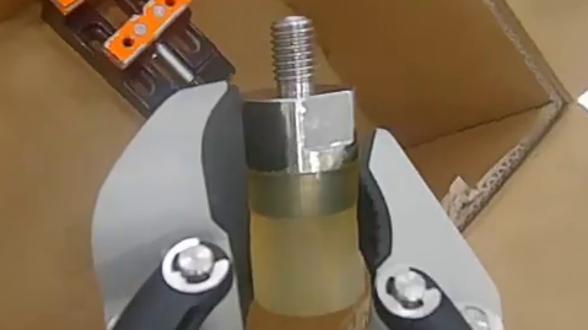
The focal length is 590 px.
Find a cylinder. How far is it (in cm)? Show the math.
Pixel: (301, 128)
Opposite edges: (294, 16), (310, 316)
Apparent span = √((310 - 294)² + (316 - 16)²) = 300 px
Real span ≈ 6.2 cm
Distance from the camera = focal length × real span / apparent span = 590 × 6.2 / 300 = 12.2 cm
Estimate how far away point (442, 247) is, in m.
0.101
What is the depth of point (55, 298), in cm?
31.9
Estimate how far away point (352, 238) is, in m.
0.118
